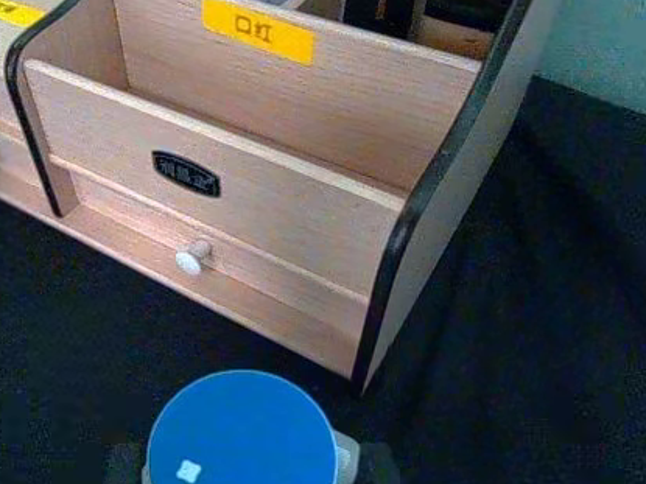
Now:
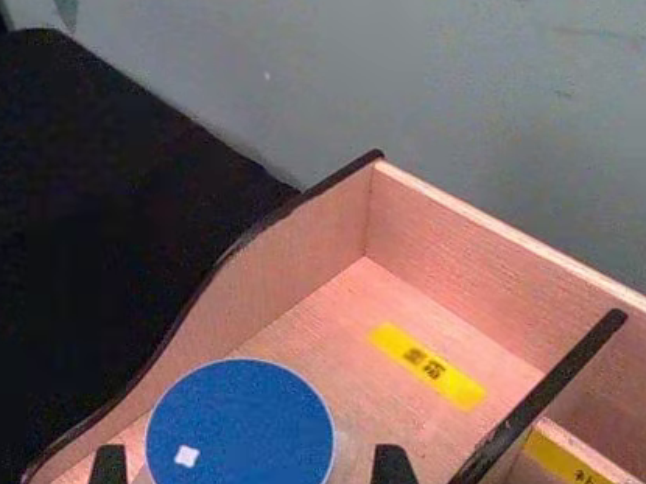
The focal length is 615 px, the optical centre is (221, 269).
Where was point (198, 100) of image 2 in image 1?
out of view
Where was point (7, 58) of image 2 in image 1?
out of view
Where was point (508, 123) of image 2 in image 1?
out of view
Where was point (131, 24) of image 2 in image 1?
out of view
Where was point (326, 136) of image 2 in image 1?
out of view
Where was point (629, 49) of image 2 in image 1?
out of view
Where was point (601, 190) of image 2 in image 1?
out of view
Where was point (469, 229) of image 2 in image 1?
out of view
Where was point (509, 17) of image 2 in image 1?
out of view
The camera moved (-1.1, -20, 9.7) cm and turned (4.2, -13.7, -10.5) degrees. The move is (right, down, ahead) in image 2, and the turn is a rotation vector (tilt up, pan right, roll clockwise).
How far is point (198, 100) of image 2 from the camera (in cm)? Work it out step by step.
Match in image 1: out of view, so can't triangulate
Depth ≈ 53.3 cm
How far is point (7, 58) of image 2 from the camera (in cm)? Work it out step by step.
Match in image 1: out of view, so can't triangulate
Depth ≈ 67.2 cm
